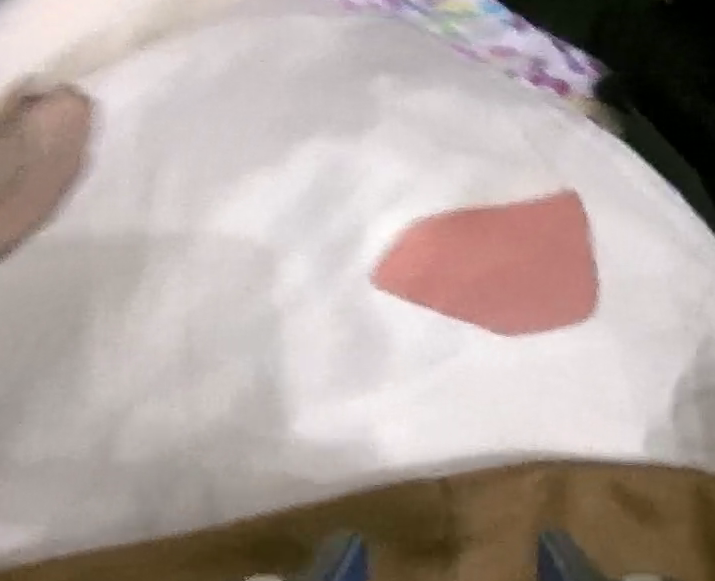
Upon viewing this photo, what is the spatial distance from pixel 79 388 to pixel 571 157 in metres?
0.19

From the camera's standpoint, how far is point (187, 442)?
7.76 inches

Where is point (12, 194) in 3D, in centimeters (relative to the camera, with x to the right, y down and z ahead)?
(-11.1, -3.3, 21.7)

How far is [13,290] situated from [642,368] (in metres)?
0.20

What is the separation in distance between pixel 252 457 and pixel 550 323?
102 mm

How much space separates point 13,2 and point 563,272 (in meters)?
0.21

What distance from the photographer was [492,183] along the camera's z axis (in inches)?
9.63

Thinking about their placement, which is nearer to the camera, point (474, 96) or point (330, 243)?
point (330, 243)

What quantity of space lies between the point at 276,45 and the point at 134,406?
13.9cm

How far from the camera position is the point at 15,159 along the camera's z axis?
22.1 cm

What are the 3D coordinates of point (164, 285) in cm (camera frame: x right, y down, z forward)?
(-5.7, -0.2, 21.1)

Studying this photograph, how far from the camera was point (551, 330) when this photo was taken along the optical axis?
0.23 metres

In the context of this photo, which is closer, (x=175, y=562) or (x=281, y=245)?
(x=175, y=562)

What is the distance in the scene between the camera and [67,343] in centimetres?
20.3

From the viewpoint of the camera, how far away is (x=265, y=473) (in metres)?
0.20

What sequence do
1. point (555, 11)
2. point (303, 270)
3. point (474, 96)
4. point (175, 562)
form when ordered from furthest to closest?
1. point (555, 11)
2. point (474, 96)
3. point (303, 270)
4. point (175, 562)

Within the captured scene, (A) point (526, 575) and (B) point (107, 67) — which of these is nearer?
(A) point (526, 575)

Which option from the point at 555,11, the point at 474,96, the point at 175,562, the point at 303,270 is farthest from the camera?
the point at 555,11

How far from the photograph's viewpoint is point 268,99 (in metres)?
0.24

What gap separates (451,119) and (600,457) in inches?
4.97

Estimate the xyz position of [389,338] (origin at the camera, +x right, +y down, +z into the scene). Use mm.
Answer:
(9, 14, 212)

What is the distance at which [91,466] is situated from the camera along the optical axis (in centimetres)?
19.4

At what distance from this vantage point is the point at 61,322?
0.673 ft
